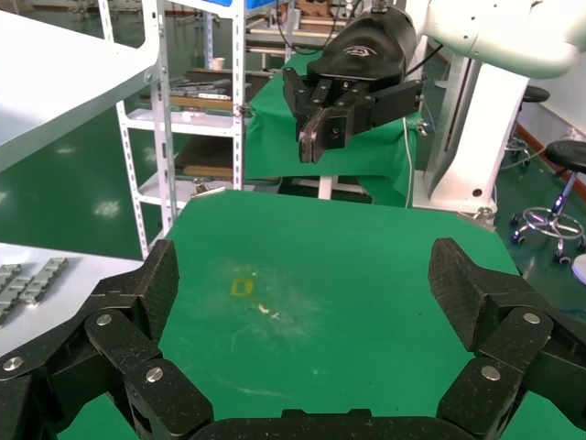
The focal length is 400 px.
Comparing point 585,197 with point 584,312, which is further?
point 585,197

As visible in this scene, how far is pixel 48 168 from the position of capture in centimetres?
251.0

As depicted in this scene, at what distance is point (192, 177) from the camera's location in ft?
6.34

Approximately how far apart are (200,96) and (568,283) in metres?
1.97

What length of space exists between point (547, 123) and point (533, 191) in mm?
705

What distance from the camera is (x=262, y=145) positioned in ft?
4.82

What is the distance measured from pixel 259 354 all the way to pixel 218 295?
119 millimetres

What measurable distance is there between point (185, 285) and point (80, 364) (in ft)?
1.67

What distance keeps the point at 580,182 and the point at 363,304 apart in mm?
2889

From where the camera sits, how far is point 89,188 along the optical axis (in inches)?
92.73

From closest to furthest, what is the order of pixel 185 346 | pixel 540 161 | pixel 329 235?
pixel 185 346, pixel 329 235, pixel 540 161

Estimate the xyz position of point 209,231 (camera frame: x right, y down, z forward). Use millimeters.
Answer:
(-151, 21, 710)

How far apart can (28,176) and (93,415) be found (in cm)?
250.5

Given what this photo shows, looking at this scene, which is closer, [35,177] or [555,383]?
[555,383]

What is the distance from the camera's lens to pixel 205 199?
0.80m

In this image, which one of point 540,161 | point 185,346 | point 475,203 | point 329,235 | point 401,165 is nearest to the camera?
point 185,346

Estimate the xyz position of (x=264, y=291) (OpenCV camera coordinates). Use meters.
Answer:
(-0.044, 0.106, 0.592)

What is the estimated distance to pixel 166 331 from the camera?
20.20 inches

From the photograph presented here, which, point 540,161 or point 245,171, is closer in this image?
point 245,171

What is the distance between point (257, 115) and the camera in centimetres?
140.5

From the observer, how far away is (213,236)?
70.0 cm

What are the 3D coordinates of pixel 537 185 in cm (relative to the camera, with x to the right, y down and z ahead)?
(171.0, -24.1, 286.5)

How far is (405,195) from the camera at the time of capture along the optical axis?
58.14 inches
